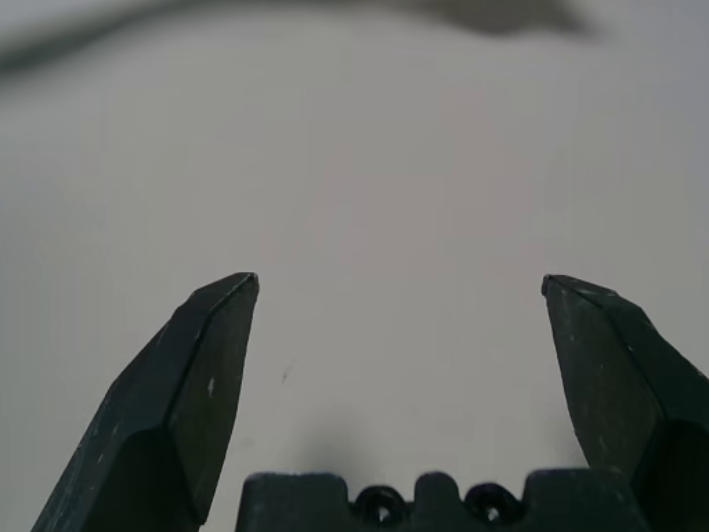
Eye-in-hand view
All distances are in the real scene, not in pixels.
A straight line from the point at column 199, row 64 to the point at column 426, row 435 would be 28.1 cm long.
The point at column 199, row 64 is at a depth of 34.3 cm.
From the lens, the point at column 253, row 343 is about 18.7 cm away.
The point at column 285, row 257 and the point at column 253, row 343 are 4.3 cm apart.
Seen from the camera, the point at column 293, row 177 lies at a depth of 25.5 cm.
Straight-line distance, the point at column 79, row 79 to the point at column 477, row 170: 24.9 cm.
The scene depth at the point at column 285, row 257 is 21.7 cm.
